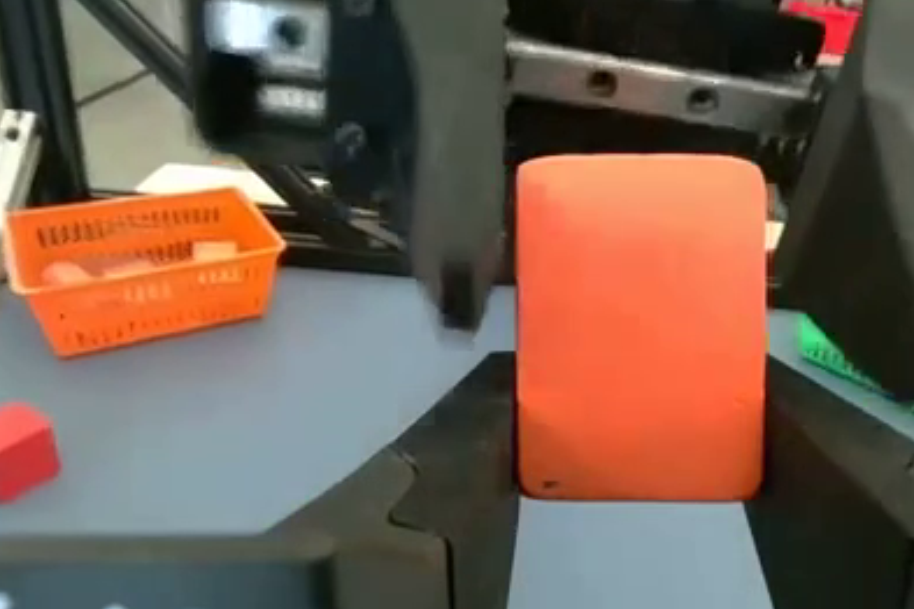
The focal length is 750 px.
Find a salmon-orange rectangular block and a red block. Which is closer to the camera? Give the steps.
Salmon-orange rectangular block: pixel (643, 345), depth: about 9.1 cm
Red block: pixel (5, 438), depth: about 34.4 cm
Comparison: 9.1 < 34.4
Closer: salmon-orange rectangular block
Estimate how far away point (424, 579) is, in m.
0.054
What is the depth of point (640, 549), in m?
0.368
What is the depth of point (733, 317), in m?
0.090
